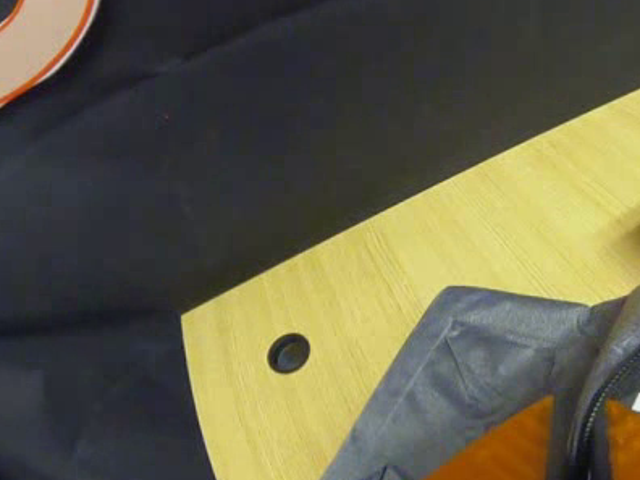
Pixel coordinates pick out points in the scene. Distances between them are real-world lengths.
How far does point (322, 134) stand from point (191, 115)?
0.142 m

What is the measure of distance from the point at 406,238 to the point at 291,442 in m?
0.301

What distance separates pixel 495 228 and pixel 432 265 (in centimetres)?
8.9

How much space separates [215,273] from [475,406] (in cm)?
37.0

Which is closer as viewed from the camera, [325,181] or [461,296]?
[461,296]

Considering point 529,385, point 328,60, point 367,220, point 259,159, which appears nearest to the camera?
point 529,385

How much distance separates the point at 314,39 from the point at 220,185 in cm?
19.5

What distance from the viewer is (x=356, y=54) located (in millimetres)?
462

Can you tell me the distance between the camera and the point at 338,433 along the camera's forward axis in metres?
0.487

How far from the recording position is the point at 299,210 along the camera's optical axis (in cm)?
60.8

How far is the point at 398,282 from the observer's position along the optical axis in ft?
1.906

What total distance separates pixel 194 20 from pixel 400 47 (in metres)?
0.203

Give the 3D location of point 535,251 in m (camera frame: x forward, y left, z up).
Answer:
(0.525, -0.233, -0.015)

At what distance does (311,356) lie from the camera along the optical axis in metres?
0.568

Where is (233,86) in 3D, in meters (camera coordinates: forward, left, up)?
(0.456, 0.089, 0.150)

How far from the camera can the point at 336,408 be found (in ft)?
1.671

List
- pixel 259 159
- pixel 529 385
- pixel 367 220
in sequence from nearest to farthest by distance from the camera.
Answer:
pixel 529 385 → pixel 259 159 → pixel 367 220

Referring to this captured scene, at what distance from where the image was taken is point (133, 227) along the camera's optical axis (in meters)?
0.551

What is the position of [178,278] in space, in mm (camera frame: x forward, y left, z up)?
(638, 183, -55)

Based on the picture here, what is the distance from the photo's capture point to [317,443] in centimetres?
49.1

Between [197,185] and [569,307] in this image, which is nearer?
[569,307]

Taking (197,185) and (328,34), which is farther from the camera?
(197,185)

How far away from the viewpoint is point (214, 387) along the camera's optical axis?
60.5 centimetres
